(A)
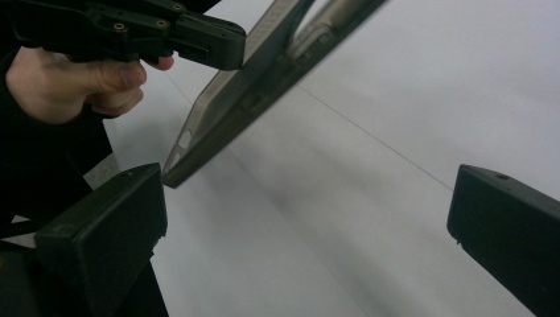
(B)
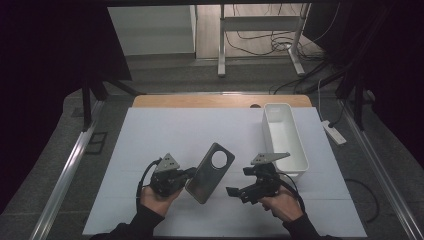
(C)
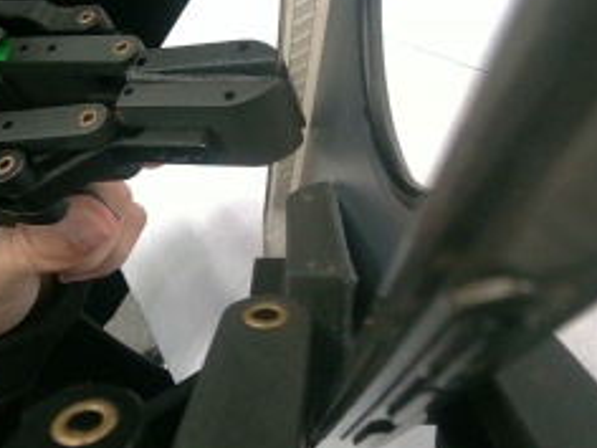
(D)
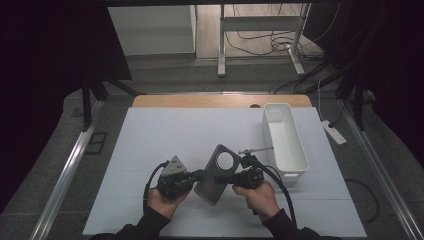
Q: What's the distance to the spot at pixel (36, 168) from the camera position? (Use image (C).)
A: Approximately 13.1 cm.
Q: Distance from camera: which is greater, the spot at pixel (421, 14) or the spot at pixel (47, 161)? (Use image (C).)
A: The spot at pixel (421, 14).
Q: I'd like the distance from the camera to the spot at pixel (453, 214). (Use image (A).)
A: Approximately 9.2 cm.
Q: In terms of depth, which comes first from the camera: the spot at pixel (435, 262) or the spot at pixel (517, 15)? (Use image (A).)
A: The spot at pixel (435, 262).
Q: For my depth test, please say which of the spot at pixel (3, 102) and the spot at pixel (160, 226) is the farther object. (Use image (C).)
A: The spot at pixel (160, 226).
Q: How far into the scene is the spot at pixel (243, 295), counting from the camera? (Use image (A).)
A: Approximately 19.5 cm.
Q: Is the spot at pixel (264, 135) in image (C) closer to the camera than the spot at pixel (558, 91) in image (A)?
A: Yep.
